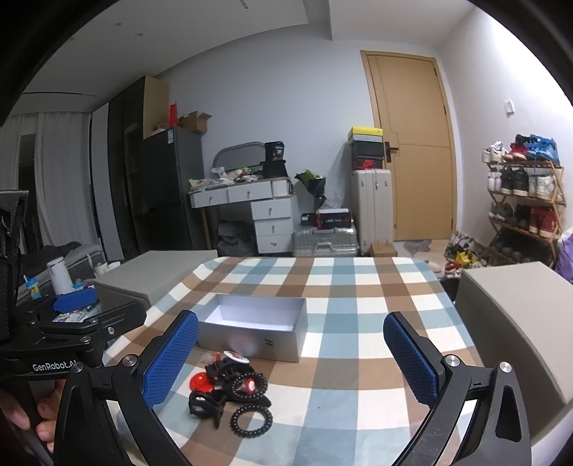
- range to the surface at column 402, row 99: 170 cm
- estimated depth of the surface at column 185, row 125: 197 cm
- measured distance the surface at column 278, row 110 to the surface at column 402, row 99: 131 cm
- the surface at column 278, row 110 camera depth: 195 cm
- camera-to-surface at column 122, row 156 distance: 192 cm
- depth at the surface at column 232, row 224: 218 cm
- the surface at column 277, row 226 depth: 187 cm
